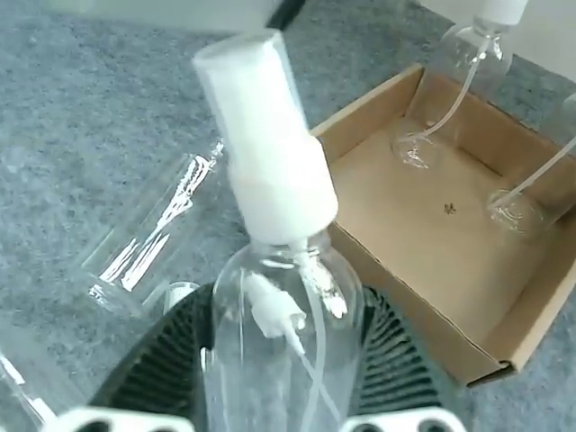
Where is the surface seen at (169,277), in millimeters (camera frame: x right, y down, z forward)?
(-68, 32, 215)

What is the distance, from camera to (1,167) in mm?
240

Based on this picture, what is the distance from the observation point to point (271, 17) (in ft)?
1.220

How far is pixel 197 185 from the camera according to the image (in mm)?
252

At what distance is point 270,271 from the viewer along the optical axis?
0.108 metres

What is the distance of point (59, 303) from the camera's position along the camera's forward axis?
200mm

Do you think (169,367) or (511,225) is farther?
(511,225)

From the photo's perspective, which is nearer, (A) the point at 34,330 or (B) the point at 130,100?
(A) the point at 34,330

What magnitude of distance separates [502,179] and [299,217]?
242 mm

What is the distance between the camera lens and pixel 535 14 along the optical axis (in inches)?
14.40

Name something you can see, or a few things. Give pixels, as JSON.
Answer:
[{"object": "clear bottle", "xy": [288, 307]}, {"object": "cardboard box", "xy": [414, 315]}]

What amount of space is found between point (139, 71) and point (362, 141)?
0.175 metres

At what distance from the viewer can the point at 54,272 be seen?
0.683 ft

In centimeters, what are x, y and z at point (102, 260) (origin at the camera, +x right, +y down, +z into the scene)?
(-10.3, 2.3, 21.5)

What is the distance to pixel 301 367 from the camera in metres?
0.114

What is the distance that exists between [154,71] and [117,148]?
0.081m

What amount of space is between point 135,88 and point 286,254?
0.797 ft

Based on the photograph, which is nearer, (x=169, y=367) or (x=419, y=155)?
(x=169, y=367)
